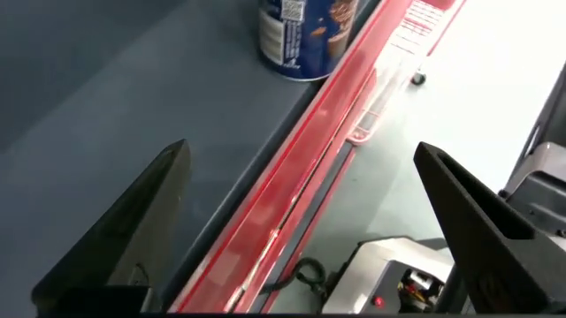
What's the depth to pixel 363,213? Somewhere near 117.1 cm.
Estimate depth: pixel 273,232. Somewhere near 20.0 cm.
How far back from the lens is pixel 100,130? Its depth is about 19.6 cm.
